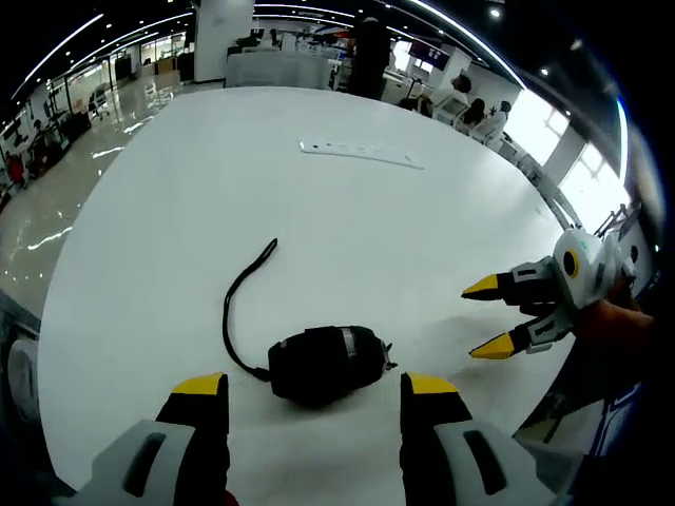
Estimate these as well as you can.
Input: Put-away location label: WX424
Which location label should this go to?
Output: Location WX424
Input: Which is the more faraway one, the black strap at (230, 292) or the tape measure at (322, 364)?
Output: From the camera's viewpoint, the farther of the black strap at (230, 292) and the tape measure at (322, 364) is the black strap.
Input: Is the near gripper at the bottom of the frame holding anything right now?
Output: No, it's open and not gripping anything; a black object sits on the table between its fingers.
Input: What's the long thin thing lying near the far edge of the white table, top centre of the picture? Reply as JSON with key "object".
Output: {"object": "flat white ruler-like strip"}
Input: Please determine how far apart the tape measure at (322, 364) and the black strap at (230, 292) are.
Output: Straight-line distance, the tape measure at (322, 364) to the black strap at (230, 292): 13.3 cm.
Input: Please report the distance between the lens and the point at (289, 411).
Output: The distance from the camera to the point at (289, 411) is 17.3 cm.
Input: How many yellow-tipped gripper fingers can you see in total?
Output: There are four yellow-tipped fingers.
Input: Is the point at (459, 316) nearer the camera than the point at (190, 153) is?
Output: Yes.
